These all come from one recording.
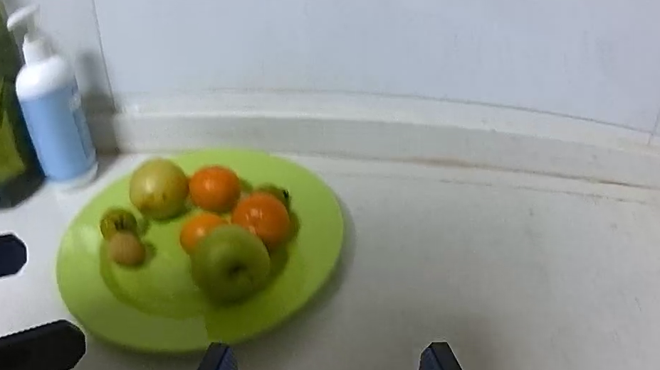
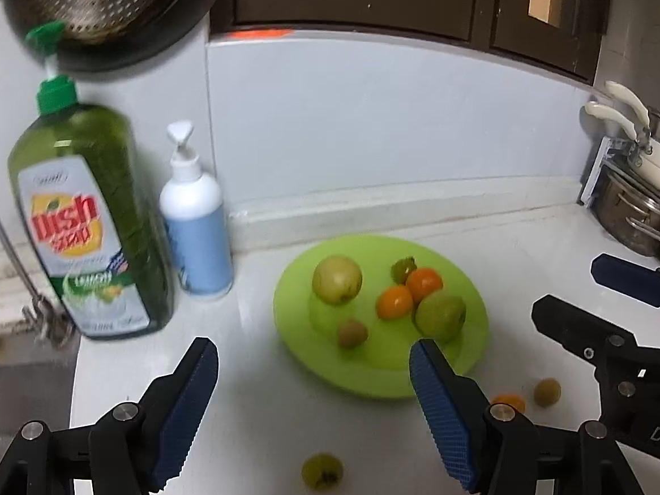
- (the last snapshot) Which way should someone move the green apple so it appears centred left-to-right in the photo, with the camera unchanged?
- Left.
